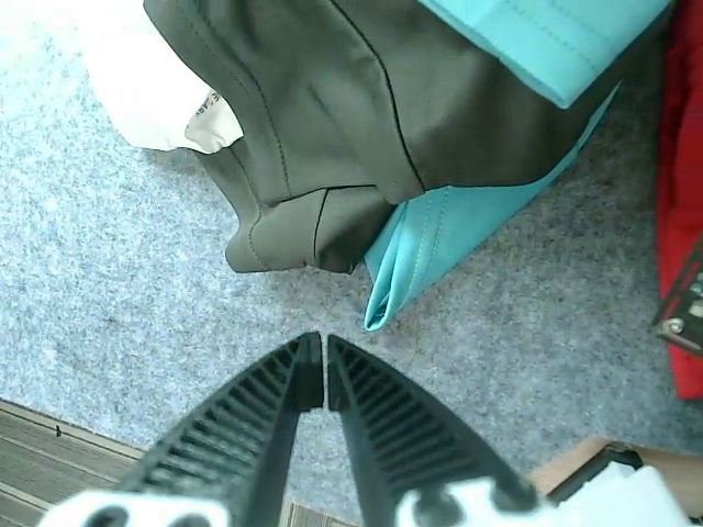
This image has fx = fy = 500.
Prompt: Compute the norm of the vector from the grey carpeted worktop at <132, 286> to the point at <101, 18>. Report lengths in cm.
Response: 13.3 cm

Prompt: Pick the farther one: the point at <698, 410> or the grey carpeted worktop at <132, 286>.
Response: the grey carpeted worktop at <132, 286>

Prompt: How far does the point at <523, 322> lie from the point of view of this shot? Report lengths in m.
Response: 0.218 m

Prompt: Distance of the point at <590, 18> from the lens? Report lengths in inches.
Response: 4.9 in

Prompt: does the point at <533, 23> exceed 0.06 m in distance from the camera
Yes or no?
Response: yes

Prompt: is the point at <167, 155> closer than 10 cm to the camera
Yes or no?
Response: no

